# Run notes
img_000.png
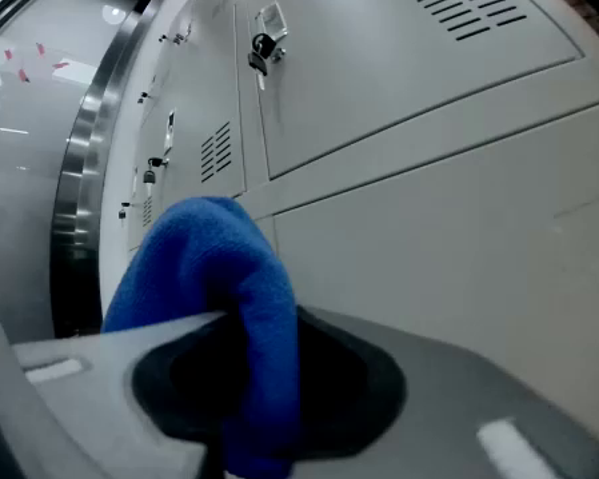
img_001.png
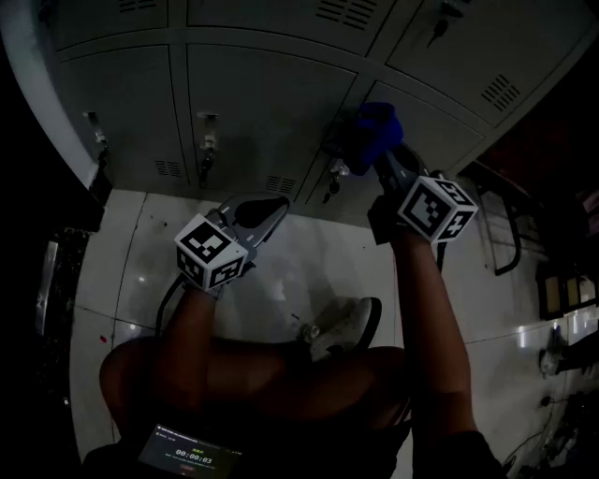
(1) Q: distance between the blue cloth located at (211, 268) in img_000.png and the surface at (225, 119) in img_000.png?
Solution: Around 216 mm
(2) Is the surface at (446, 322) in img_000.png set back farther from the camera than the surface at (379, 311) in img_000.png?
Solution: No
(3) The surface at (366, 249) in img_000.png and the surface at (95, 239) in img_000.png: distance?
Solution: Around 733 mm
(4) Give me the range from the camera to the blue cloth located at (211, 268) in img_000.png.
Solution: Around 85 mm
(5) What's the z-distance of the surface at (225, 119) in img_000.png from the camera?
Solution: Around 215 mm
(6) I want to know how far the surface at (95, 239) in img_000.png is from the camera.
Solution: Around 441 mm
